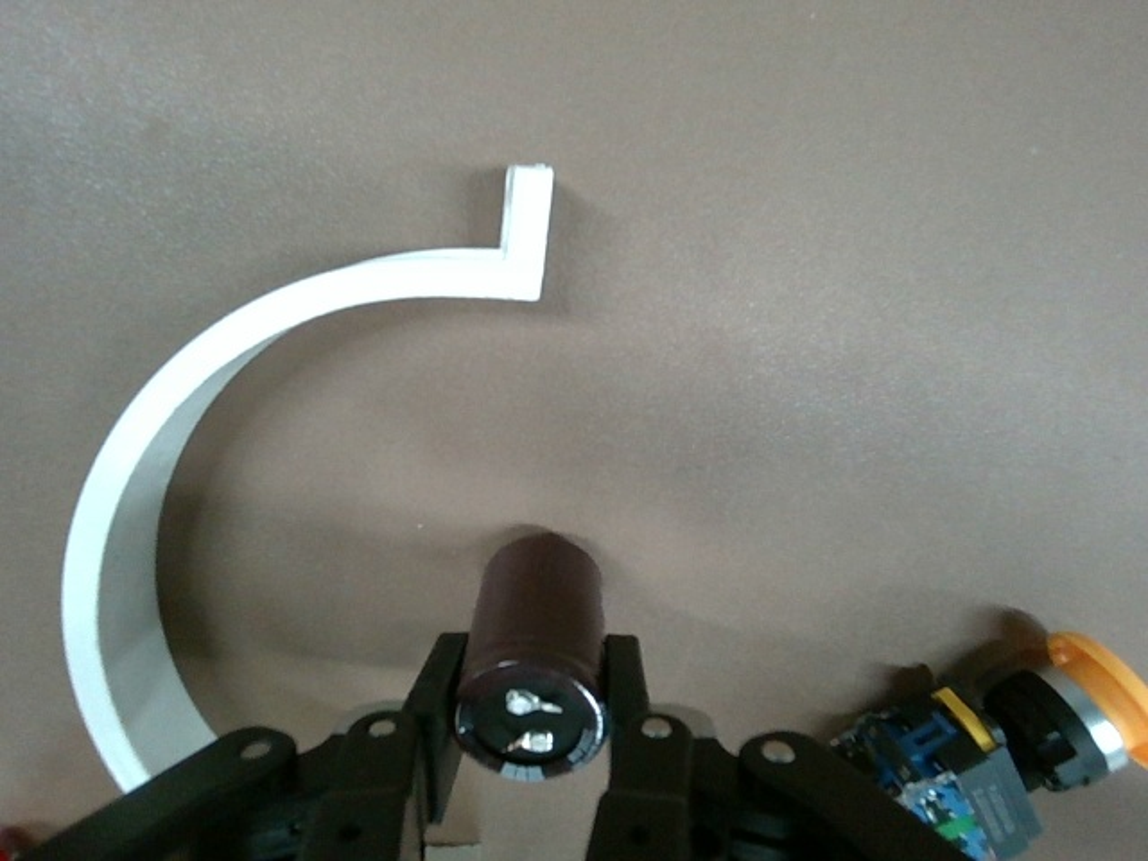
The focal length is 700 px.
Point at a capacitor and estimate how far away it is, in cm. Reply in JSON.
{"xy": [531, 707], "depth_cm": 12.0}
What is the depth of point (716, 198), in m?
0.153
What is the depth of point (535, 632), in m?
0.126
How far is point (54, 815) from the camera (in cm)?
16.0
